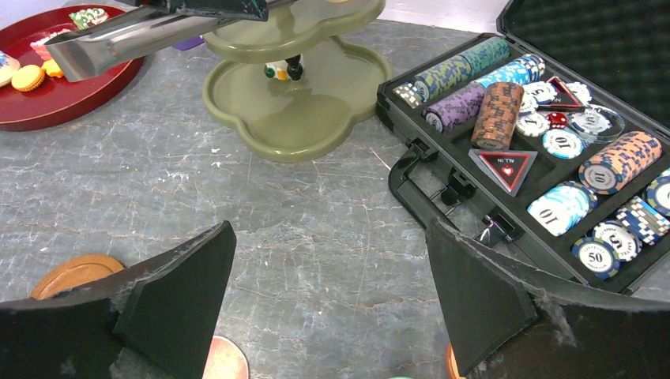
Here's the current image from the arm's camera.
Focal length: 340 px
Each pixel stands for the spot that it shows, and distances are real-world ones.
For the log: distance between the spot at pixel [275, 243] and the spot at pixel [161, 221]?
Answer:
roughly 0.144 meters
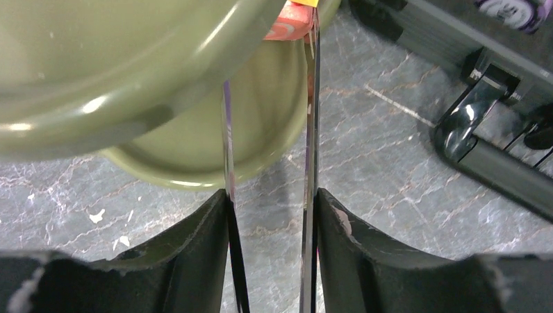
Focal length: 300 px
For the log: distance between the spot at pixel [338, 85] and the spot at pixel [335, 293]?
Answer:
roughly 0.158 meters
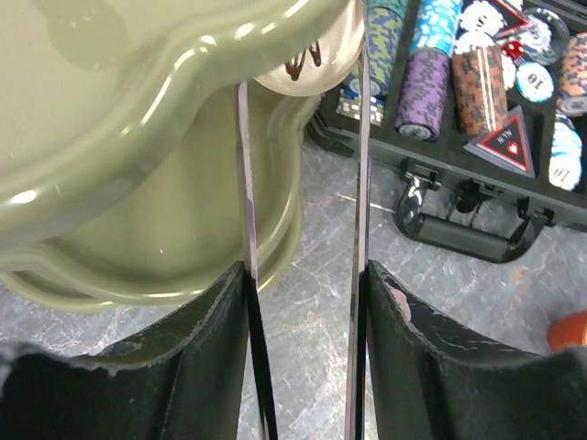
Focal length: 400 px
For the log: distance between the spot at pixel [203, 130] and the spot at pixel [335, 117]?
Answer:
roughly 0.144 meters
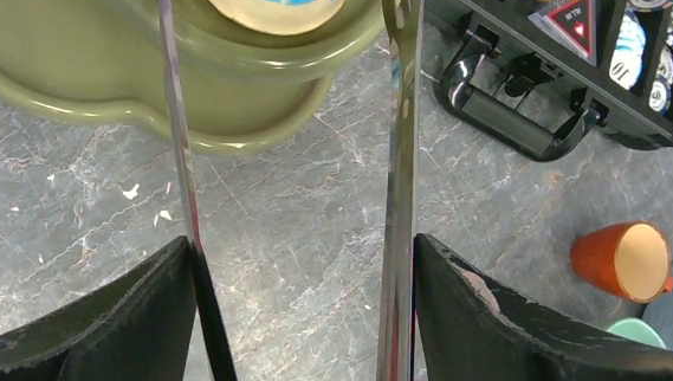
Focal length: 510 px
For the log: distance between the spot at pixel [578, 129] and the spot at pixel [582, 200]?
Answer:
roughly 0.079 meters
